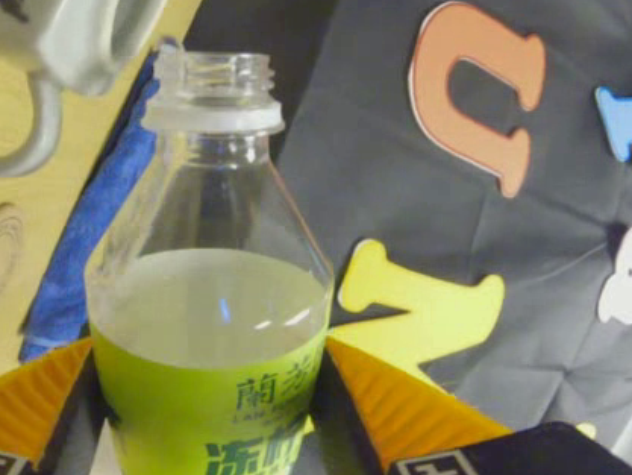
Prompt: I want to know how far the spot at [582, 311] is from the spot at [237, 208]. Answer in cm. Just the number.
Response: 100.9

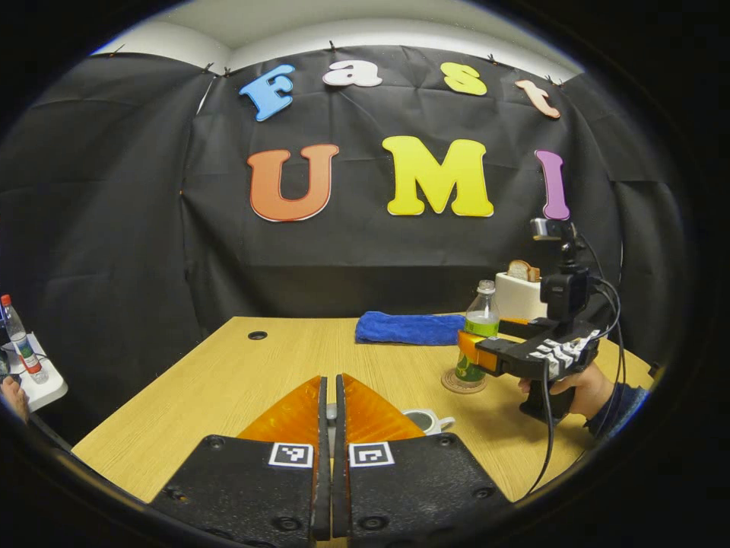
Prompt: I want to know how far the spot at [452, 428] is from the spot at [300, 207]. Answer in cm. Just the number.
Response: 71.8

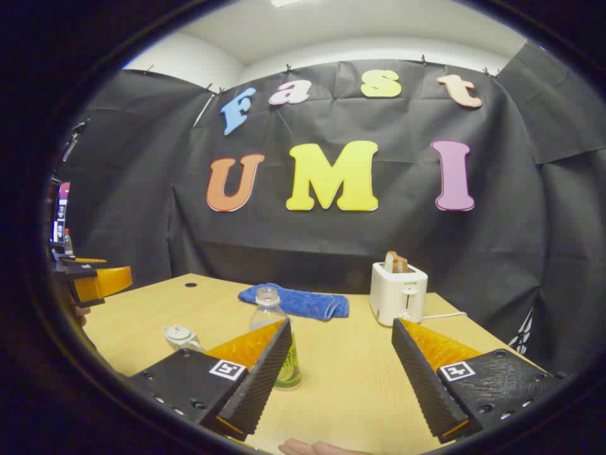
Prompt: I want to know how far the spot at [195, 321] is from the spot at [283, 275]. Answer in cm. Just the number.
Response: 43.0

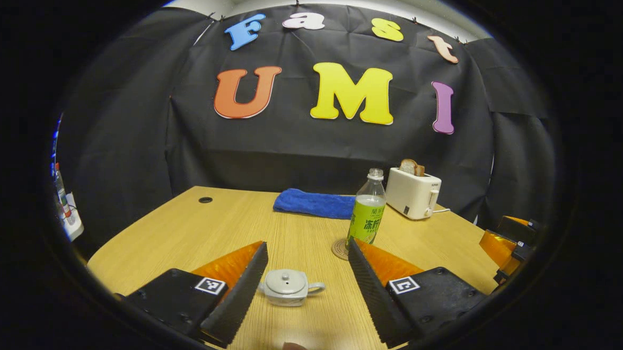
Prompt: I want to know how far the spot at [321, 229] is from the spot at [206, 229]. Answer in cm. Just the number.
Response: 29.7

